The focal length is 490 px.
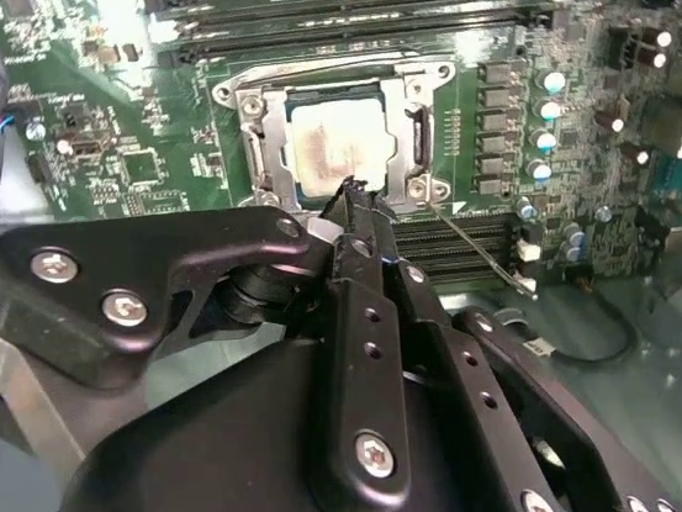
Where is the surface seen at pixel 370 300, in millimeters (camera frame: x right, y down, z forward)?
(6, 9, 97)

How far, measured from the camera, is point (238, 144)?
219 millimetres

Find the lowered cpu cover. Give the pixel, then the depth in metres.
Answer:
(264, 151), 0.215 metres

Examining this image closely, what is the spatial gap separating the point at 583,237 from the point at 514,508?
0.22 meters

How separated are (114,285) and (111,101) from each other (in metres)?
0.17

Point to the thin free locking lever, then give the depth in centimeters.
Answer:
[480, 248], 24.6 centimeters

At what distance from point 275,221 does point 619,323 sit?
0.20 metres

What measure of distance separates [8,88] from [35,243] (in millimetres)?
161

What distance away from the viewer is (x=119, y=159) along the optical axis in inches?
8.67

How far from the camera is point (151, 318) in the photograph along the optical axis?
70mm

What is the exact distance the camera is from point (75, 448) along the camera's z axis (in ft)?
0.20

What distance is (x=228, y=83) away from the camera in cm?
20.3

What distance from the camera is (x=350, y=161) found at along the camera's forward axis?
0.22 meters

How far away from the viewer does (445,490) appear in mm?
72

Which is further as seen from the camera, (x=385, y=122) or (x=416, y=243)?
(x=416, y=243)

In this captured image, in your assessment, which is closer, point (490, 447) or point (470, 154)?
point (490, 447)

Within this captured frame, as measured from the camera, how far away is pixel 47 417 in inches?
2.50

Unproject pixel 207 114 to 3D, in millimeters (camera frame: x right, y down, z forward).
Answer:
(-58, -62, 211)

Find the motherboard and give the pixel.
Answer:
(115, 158)

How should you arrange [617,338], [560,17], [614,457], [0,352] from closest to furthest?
[0,352], [614,457], [560,17], [617,338]
